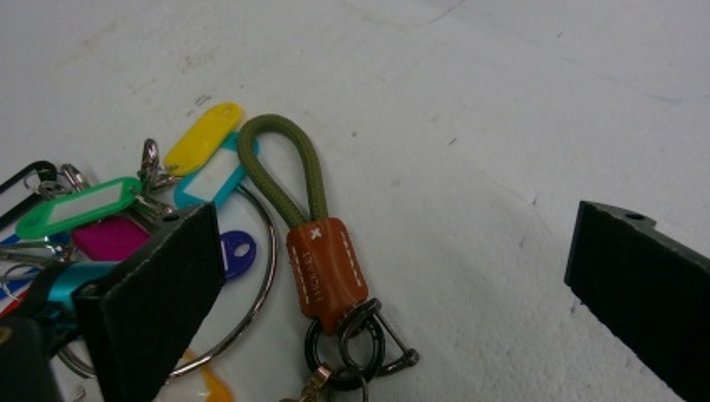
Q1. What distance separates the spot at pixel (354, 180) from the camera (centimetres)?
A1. 15.8 cm

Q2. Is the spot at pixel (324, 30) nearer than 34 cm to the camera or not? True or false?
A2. True

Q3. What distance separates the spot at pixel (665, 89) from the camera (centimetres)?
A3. 16.6 cm

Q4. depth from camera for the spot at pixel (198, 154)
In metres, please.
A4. 0.159 m

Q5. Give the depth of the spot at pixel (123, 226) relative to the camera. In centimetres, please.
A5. 14.4 cm

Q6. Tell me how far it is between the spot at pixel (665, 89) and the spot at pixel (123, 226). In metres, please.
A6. 0.244 m

